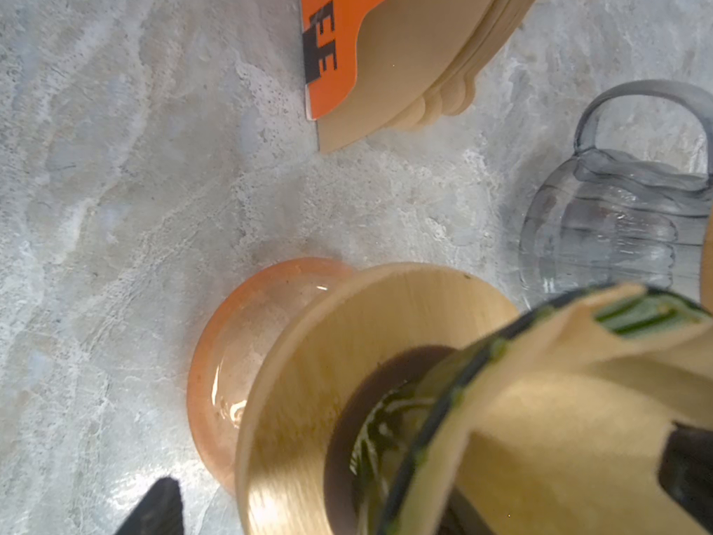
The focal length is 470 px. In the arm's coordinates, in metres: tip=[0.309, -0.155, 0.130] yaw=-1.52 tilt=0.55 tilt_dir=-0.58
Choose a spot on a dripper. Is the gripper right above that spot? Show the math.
Dripper: pixel (296, 383)
Where the gripper would land: (274, 453)
Gap right in the picture ≈ 0.006 m
Gap up in the picture ≈ 0.015 m
Picture right, in the arm's axes = (cos(yaw), sin(yaw)) = (cos(-1.52), sin(-1.52)) = (0.051, -0.999)
Picture up, in the arm's axes = (-sin(yaw), cos(yaw)) = (0.999, 0.051)
Move = gap right × picture right + gap up × picture up = 0.006 × (0.051, -0.999) + 0.015 × (0.999, 0.051) = (0.015, -0.005) m
Target = tip + move = (0.309, -0.155) + (0.015, -0.005) = (0.324, -0.160) m
Distance to move = √(0.015² + (-0.005)²) = 0.016 m
Lined up (within 0.02 m)? 0.016 < 0.02, so yes
